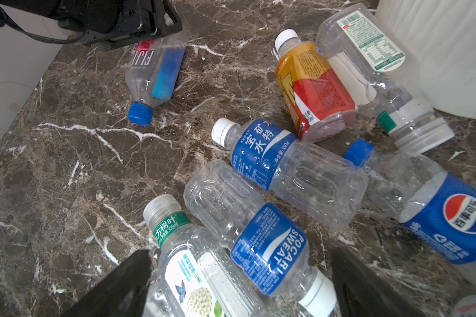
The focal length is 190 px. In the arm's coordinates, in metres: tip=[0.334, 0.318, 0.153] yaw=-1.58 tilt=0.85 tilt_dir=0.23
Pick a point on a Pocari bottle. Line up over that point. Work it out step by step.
Pocari bottle: pixel (270, 247)
Where the gripper would land: (261, 244)
Error right in the picture ≈ 0.007 m
Error up in the picture ≈ -0.002 m
Picture right, in the arm's axes = (cos(yaw), sin(yaw)) = (cos(-1.58), sin(-1.58)) = (-0.009, -1.000)
Picture up, in the arm's axes = (-sin(yaw), cos(yaw)) = (1.000, -0.009)
Move = error right × picture right + error up × picture up = 0.007 × (-0.009, -1.000) + (-0.002) × (1.000, -0.009) = (-0.002, -0.007) m
Goal = tip + move = (0.334, 0.318) + (-0.002, -0.007) = (0.332, 0.311) m
Distance to move = √((-0.002)² + (-0.007)²) = 0.007 m
Lined up before the move (within 0.02 m)? 0.007 < 0.02, so yes
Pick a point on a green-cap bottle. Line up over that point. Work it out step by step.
Green-cap bottle: pixel (185, 262)
Where the gripper would land: (261, 244)
Error right in the picture ≈ -0.072 m
Error up in the picture ≈ -0.016 m
Picture right, in the arm's axes = (cos(yaw), sin(yaw)) = (cos(-1.58), sin(-1.58)) = (-0.009, -1.000)
Picture up, in the arm's axes = (-sin(yaw), cos(yaw)) = (1.000, -0.009)
Move = error right × picture right + error up × picture up = -0.072 × (-0.009, -1.000) + (-0.016) × (1.000, -0.009) = (-0.015, 0.072) m
Goal = tip + move = (0.334, 0.318) + (-0.015, 0.072) = (0.319, 0.390) m
Distance to move = √((-0.015)² + 0.072²) = 0.074 m
Lined up before the move (within 0.02 m)? 0.074 ≥ 0.02, so no
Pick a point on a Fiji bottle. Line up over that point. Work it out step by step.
Fiji bottle: pixel (155, 72)
Where the gripper would land: (261, 244)
Error right in the picture ≈ -0.145 m
Error up in the picture ≈ 0.206 m
Picture right, in the arm's axes = (cos(yaw), sin(yaw)) = (cos(-1.58), sin(-1.58)) = (-0.009, -1.000)
Picture up, in the arm's axes = (-sin(yaw), cos(yaw)) = (1.000, -0.009)
Move = error right × picture right + error up × picture up = -0.145 × (-0.009, -1.000) + 0.206 × (1.000, -0.009) = (0.207, 0.143) m
Goal = tip + move = (0.334, 0.318) + (0.207, 0.143) = (0.541, 0.461) m
Distance to move = √(0.207² + 0.143²) = 0.252 m
Lined up before the move (within 0.02 m)? 0.252 ≥ 0.02, so no
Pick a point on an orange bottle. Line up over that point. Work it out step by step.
Orange bottle: pixel (312, 93)
Where the gripper would land: (261, 244)
Error right in the picture ≈ 0.057 m
Error up in the picture ≈ 0.131 m
Picture right, in the arm's axes = (cos(yaw), sin(yaw)) = (cos(-1.58), sin(-1.58)) = (-0.009, -1.000)
Picture up, in the arm's axes = (-sin(yaw), cos(yaw)) = (1.000, -0.009)
Move = error right × picture right + error up × picture up = 0.057 × (-0.009, -1.000) + 0.131 × (1.000, -0.009) = (0.130, -0.058) m
Goal = tip + move = (0.334, 0.318) + (0.130, -0.058) = (0.464, 0.260) m
Distance to move = √(0.130² + (-0.058)²) = 0.142 m
Lined up before the move (within 0.02 m)? 0.142 ≥ 0.02, so no
